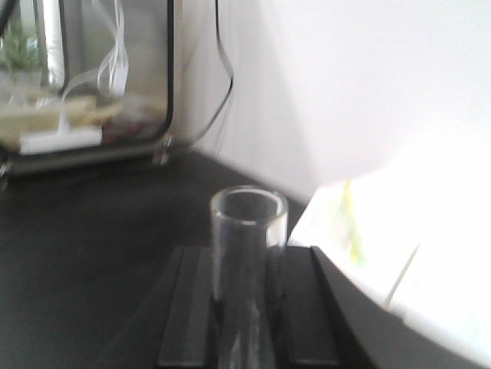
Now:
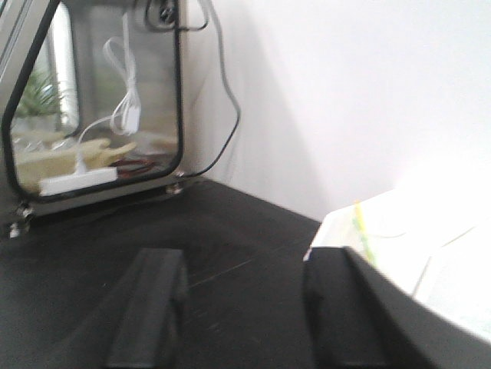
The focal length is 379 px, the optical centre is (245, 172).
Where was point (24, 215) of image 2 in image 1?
[1, 172]
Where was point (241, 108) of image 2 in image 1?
[234, 76]
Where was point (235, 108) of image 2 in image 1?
[228, 75]
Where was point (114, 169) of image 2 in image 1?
[99, 132]
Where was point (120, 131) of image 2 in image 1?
[106, 92]
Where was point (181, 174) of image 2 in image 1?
[169, 142]
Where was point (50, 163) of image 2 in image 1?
[31, 120]
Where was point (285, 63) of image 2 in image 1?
[284, 32]
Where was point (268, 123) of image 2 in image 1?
[263, 94]
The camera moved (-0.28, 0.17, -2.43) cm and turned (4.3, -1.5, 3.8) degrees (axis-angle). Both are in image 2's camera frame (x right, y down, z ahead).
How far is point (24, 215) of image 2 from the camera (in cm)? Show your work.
Match in image 1: (1, 172)
Lens distortion: small
With the camera's turn undone = (1, 172) rotated by (-4.3, 1.5, -3.8) degrees = (15, 216)
Shift in x = 15 − 24 = -9 px, too small to triangulate
Depth by eye ≈ 74.2 cm
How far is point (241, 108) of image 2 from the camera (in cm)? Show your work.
Match in image 1: (234, 76)
Lens distortion: small
With the camera's turn undone = (234, 76) rotated by (-4.3, 1.5, -3.8) degrees = (239, 106)
Shift in x = 239 − 241 = -2 px, too small to triangulate
Depth by eye ≈ 99.4 cm
